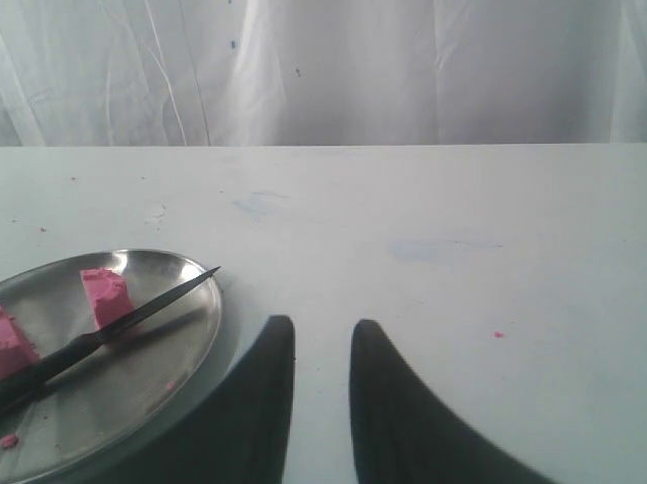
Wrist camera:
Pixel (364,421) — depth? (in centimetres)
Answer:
9
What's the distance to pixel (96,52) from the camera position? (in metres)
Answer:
0.81
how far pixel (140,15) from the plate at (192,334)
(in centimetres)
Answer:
56
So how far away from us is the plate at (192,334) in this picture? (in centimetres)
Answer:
41
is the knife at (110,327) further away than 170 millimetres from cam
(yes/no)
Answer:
Yes
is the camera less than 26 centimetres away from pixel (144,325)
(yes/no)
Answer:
No
